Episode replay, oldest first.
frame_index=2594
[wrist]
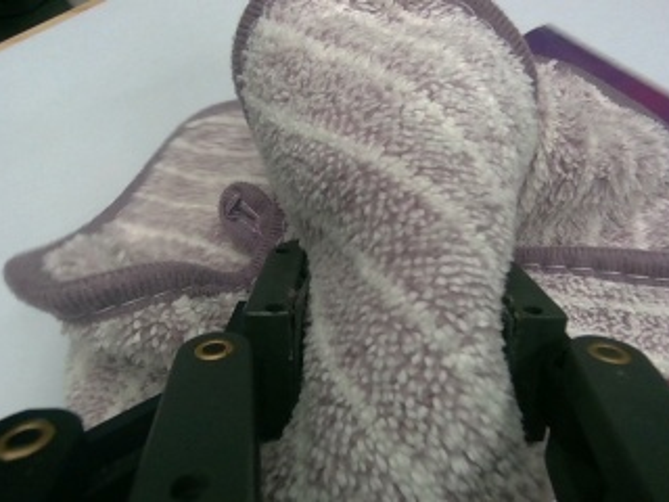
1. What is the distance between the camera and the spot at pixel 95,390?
9.6 cm
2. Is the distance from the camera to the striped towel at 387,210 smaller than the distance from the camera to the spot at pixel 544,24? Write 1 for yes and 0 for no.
1
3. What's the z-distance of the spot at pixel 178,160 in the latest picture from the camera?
16.0 cm
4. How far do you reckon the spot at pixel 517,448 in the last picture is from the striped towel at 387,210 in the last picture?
4.3 cm
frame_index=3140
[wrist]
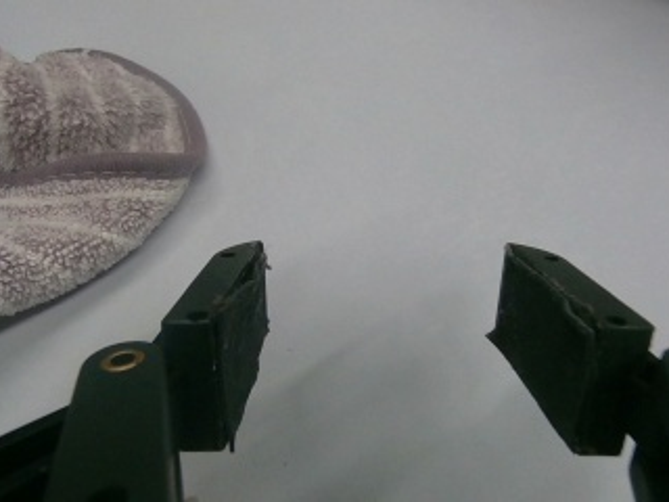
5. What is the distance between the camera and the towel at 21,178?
13.8 cm
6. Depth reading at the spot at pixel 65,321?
12.7 cm
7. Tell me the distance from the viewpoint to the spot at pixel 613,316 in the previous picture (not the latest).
9.7 cm
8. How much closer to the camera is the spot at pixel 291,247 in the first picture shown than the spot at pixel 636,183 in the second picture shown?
8.1 cm
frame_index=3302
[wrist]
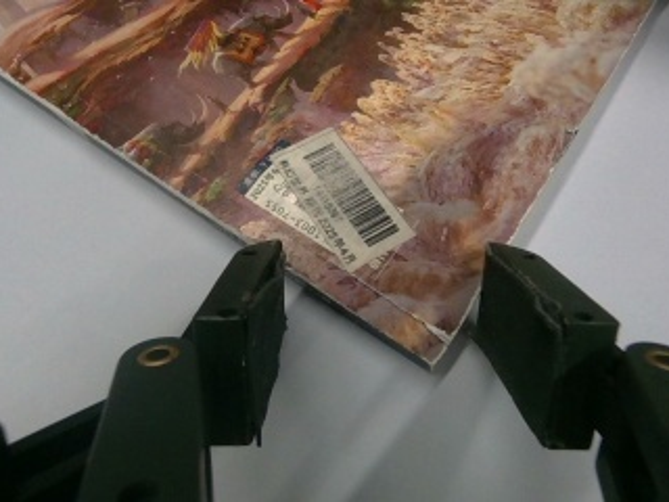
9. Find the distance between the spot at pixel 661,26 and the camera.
16.0 cm
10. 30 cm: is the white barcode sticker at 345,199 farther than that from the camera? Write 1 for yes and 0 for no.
0
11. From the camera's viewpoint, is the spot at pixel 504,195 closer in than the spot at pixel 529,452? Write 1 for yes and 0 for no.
0
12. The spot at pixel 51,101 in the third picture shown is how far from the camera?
13.5 cm
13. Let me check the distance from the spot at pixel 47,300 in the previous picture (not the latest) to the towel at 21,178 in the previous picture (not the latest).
4.1 cm
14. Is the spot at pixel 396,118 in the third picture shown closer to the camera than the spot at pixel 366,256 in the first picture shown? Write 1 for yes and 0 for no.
0
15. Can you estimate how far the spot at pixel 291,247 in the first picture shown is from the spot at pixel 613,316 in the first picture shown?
7.1 cm
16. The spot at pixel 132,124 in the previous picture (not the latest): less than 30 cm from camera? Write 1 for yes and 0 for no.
1
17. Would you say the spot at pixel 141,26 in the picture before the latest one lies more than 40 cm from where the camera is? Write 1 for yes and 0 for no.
0
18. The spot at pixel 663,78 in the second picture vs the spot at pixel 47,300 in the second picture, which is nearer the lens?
The spot at pixel 47,300 in the second picture
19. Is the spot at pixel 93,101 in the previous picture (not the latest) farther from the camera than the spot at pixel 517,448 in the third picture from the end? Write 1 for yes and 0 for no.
1
